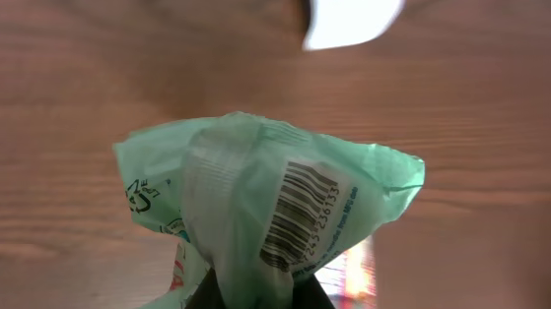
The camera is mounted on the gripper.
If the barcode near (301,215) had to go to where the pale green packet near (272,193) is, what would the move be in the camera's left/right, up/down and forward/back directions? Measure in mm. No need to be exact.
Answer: 7 mm left, 5 mm up, 0 mm forward
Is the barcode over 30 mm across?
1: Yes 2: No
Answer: 2
